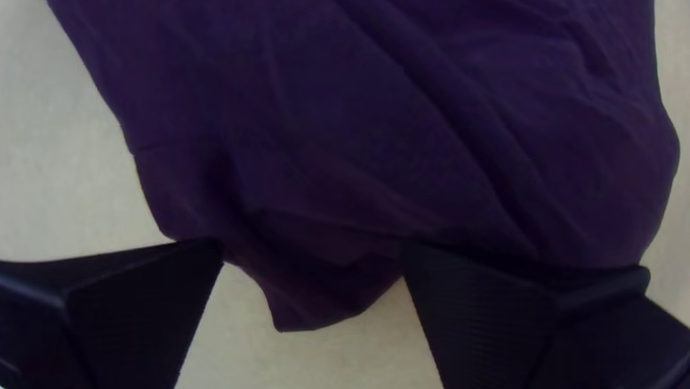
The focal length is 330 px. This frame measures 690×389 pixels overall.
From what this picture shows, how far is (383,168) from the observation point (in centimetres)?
9.9

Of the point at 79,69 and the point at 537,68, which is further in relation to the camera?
the point at 79,69

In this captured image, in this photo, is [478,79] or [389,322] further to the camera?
[389,322]

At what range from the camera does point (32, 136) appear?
5.45 inches

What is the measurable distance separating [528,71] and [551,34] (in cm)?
2.3

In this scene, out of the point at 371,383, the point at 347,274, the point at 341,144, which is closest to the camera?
the point at 341,144

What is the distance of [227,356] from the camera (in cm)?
14.3

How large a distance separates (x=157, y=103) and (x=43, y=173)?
121 millimetres

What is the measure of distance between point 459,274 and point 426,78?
0.200 feet

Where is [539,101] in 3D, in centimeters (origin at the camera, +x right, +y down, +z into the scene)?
(7.1, -3.1, 10.1)

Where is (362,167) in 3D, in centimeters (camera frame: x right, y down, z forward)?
(0.5, -0.8, 10.0)

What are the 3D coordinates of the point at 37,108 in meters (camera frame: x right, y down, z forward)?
(-0.195, -0.049, 0.137)

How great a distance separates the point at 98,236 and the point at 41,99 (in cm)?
10.0

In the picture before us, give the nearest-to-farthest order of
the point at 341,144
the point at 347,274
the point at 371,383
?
the point at 341,144
the point at 347,274
the point at 371,383

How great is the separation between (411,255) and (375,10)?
82 mm

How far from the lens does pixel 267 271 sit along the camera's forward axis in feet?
0.374

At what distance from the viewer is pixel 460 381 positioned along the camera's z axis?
0.076m

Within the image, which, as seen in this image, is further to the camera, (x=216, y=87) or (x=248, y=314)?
(x=248, y=314)

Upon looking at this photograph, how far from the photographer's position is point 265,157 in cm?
10.6

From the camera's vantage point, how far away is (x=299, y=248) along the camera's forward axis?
11.6 cm

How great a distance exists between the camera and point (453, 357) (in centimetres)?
7.9

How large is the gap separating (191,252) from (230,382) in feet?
0.335

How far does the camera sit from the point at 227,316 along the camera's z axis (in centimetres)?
14.1
